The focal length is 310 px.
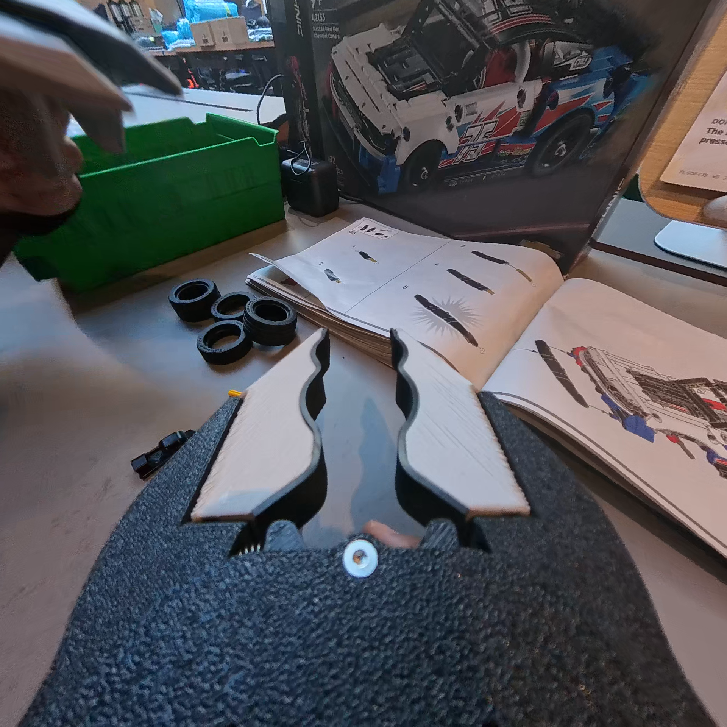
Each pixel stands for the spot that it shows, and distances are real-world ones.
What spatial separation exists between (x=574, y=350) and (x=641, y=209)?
361mm

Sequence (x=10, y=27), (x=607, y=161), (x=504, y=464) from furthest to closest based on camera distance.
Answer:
1. (x=607, y=161)
2. (x=10, y=27)
3. (x=504, y=464)

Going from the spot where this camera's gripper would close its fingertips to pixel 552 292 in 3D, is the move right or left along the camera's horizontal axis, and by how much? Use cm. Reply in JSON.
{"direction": "right", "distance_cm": 17.7}

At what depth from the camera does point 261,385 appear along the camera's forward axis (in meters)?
0.098

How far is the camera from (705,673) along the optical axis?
0.125m

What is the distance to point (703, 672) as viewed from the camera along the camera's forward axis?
12.6 cm

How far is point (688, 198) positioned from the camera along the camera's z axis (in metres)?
0.270

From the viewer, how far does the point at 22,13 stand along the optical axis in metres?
0.136

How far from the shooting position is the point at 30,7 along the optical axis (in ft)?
0.438

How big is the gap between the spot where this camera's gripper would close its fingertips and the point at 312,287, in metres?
0.157

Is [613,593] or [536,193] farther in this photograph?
[536,193]

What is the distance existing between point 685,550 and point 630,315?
0.593 feet

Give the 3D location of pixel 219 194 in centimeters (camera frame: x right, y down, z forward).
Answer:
(-17.2, -20.1, 36.4)

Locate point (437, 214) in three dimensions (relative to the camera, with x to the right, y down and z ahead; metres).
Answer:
(0.093, -0.187, 0.383)

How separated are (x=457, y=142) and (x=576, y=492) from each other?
0.366m

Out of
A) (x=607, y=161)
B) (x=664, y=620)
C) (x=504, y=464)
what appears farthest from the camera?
(x=607, y=161)

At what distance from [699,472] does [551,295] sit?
167 millimetres

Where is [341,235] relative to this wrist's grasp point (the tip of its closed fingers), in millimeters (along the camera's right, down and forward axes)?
(-28, -148, 234)

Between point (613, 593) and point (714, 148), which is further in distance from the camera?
point (714, 148)

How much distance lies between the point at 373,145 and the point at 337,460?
40.1 centimetres

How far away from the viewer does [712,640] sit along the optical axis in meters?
0.132

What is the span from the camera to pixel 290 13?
1.211 feet

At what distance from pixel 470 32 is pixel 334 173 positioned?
0.208 m

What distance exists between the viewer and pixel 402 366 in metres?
0.109

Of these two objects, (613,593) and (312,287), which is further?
(312,287)

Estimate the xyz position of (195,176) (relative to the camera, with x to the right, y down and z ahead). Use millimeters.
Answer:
(-185, -205, 335)

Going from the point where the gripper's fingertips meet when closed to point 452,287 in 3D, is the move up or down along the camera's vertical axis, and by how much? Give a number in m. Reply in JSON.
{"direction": "up", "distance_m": 0.052}
